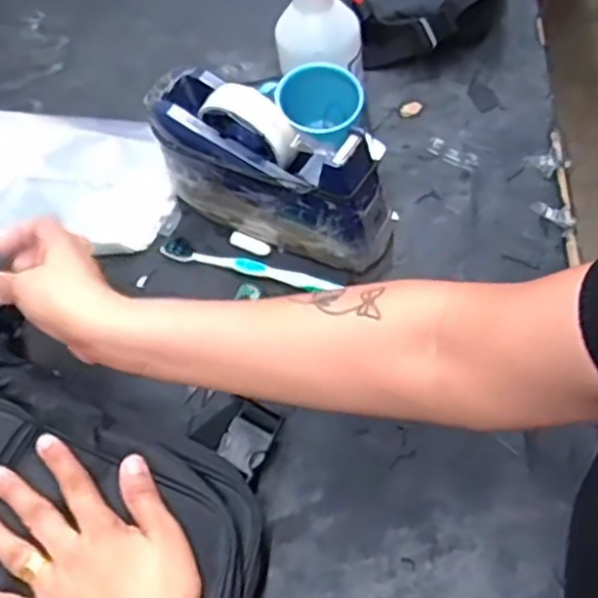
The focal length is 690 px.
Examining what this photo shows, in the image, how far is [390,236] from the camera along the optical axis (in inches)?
23.47

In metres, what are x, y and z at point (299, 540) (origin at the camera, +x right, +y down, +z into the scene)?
(0.001, 0.161, 0.484)

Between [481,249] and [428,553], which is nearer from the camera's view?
[428,553]

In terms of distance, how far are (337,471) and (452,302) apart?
183 mm

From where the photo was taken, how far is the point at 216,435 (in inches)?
19.50

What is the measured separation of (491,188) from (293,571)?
1.179ft

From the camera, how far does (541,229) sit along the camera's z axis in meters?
0.58

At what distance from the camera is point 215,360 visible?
16.55 inches

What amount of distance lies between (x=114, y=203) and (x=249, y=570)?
344 millimetres

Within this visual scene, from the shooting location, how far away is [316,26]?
1.955ft

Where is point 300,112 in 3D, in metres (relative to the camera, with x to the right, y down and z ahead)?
(0.002, -0.175, 0.639)

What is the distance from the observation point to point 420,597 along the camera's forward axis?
45.6cm

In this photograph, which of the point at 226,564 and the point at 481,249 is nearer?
the point at 226,564

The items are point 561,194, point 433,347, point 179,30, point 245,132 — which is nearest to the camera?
point 433,347

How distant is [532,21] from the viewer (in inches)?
27.97

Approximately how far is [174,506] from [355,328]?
0.16 m

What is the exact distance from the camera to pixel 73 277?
445 millimetres

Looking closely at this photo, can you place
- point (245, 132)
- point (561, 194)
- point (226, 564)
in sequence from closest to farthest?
point (226, 564), point (245, 132), point (561, 194)

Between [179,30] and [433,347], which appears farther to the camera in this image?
[179,30]

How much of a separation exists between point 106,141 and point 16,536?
350 millimetres

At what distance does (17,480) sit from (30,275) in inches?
5.17

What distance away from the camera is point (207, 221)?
632mm

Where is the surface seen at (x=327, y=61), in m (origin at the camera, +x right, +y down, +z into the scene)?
(0.025, -0.211, 0.603)
